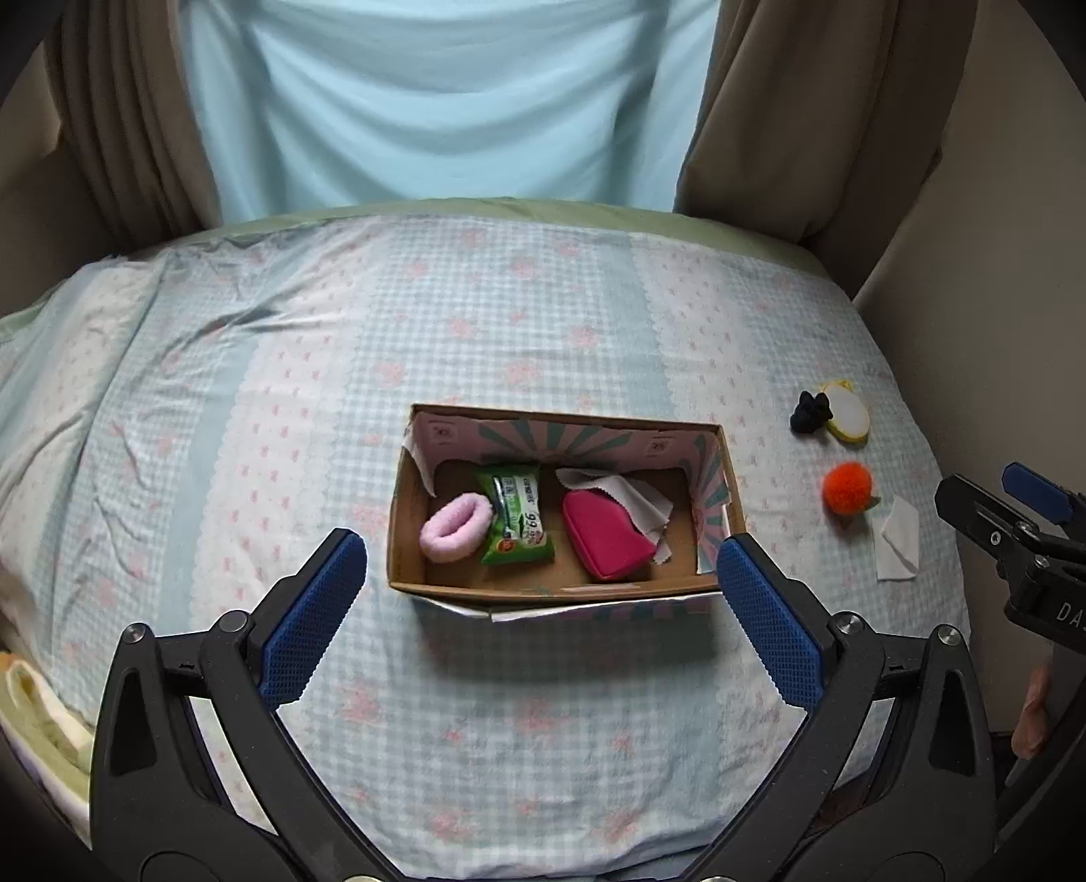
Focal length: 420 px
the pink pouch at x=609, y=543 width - 6.4 centimetres
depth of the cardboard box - 46.5 centimetres
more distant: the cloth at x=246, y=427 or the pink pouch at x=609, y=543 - the cloth
